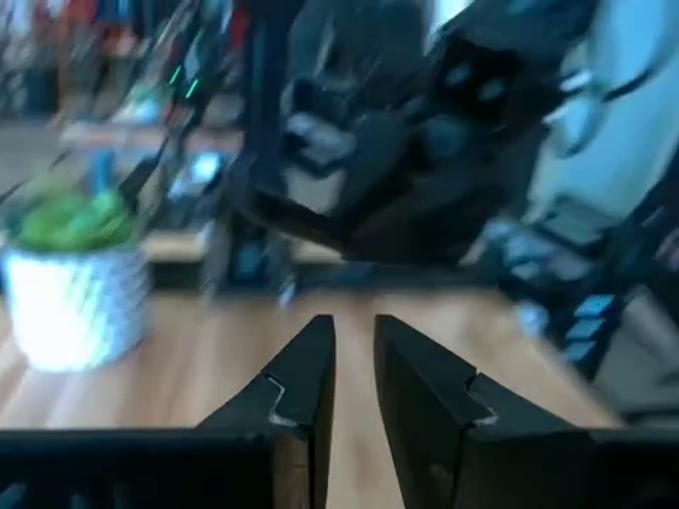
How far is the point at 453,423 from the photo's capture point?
0.06 meters

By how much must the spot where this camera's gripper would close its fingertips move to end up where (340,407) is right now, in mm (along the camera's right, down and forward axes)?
(-5, 131, 339)

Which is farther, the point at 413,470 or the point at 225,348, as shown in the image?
the point at 225,348

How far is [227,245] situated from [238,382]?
224 millimetres

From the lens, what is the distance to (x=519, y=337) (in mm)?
599

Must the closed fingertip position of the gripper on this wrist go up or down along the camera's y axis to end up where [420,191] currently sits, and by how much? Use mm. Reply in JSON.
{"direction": "up", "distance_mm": 41}

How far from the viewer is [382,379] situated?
97mm

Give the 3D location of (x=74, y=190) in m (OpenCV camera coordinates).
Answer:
(-0.273, -0.066, 0.458)

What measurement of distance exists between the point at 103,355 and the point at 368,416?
0.28 metres

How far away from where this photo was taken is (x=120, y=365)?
470 mm

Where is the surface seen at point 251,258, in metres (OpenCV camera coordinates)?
(-0.120, 0.005, 0.615)

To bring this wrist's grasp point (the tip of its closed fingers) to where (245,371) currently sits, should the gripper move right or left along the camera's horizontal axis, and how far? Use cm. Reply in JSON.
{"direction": "left", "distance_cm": 10.6}

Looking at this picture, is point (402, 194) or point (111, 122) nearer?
point (402, 194)

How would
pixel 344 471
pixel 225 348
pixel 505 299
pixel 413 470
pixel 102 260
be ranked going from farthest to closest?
pixel 505 299
pixel 225 348
pixel 102 260
pixel 344 471
pixel 413 470

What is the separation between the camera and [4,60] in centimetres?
485.7

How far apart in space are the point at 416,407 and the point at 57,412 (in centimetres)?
43.9

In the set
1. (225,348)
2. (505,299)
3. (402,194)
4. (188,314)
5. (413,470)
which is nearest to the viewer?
(413,470)

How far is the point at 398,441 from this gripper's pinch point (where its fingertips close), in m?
0.03

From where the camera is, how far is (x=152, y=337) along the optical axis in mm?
518

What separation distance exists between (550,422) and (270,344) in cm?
48.9

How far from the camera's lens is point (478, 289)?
27.97 inches

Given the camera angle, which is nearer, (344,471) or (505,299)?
(344,471)

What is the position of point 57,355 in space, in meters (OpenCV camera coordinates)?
(-0.287, 0.103, 0.450)

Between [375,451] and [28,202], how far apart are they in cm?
40.3

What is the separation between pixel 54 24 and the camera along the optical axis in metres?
4.93

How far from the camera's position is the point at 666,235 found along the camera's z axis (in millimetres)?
713

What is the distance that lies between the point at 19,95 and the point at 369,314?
19.458 feet
